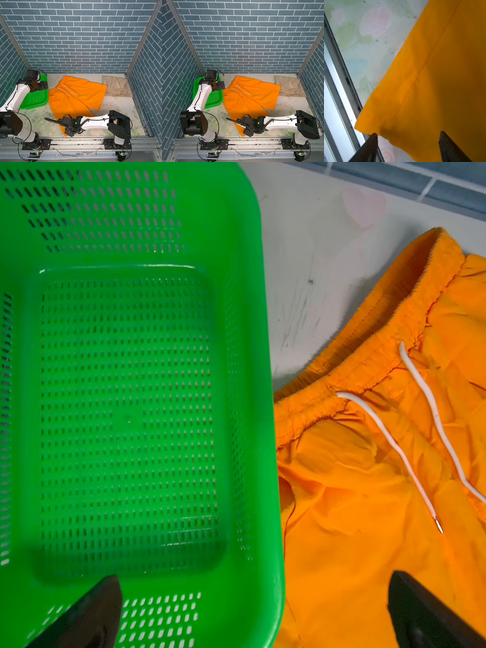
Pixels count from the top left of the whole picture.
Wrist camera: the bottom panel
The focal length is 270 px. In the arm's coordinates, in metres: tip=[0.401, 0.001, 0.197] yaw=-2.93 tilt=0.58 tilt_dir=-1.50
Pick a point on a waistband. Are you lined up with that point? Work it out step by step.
Waistband: pixel (379, 359)
Where the gripper would land: (236, 503)
Error right in the picture ≈ 0.154 m
Error up in the picture ≈ 0.136 m
Picture right, in the arm's axes = (cos(yaw), sin(yaw)) = (cos(-2.93), sin(-2.93)) = (-0.978, -0.210)
Picture up, in the arm's axes = (-sin(yaw), cos(yaw)) = (0.210, -0.978)
Move = error right × picture right + error up × picture up = 0.154 × (-0.978, -0.210) + 0.136 × (0.210, -0.978) = (-0.122, -0.165) m
New position = tip + move = (0.401, 0.001) + (-0.122, -0.165) = (0.279, -0.164) m
Distance to move = √((-0.122)² + (-0.165)²) = 0.205 m
Lined up (within 0.02 m)? 0.205 ≥ 0.02, so no
